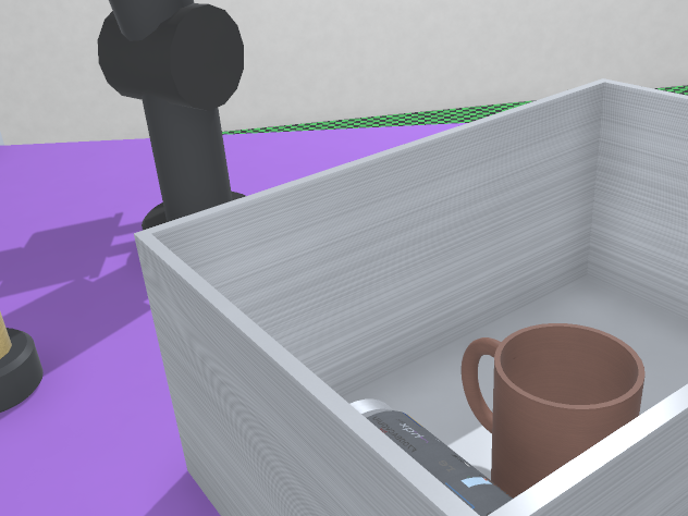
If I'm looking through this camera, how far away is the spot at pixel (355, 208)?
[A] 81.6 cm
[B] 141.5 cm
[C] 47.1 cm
C
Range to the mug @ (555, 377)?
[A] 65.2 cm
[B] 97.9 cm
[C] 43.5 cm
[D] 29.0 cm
C
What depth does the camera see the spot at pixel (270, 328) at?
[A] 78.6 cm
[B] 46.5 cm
B
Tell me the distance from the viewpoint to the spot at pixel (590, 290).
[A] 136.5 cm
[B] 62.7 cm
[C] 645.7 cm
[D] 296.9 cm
B
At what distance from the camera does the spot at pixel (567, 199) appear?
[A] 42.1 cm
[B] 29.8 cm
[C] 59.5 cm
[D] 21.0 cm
C
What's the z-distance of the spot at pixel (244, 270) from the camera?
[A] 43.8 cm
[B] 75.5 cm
A
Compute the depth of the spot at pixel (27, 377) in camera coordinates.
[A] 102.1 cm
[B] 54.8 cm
B
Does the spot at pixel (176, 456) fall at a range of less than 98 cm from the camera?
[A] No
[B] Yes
B
